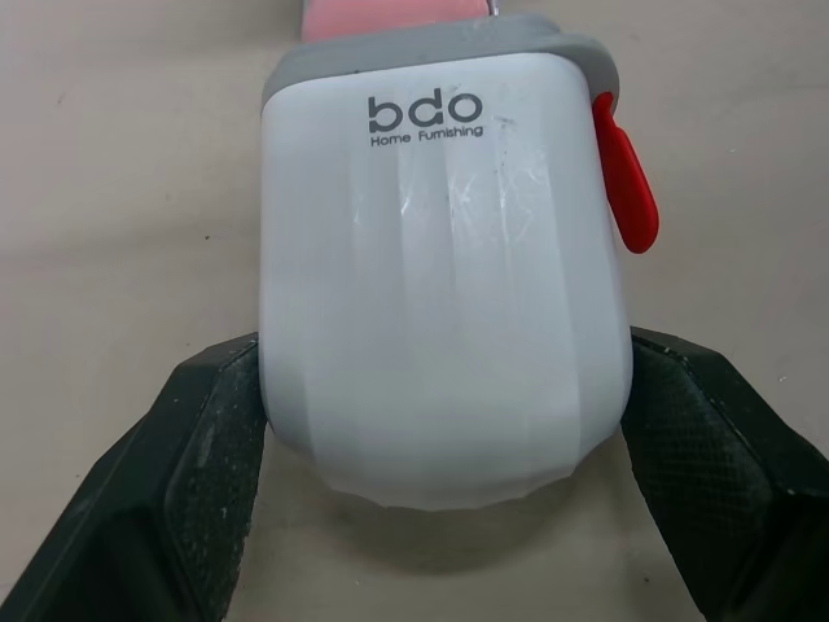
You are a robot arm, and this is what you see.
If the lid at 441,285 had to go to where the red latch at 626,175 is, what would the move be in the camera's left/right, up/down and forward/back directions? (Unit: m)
right by 0.037, then up by 0.022, then forward by 0.021
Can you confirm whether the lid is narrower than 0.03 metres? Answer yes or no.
No
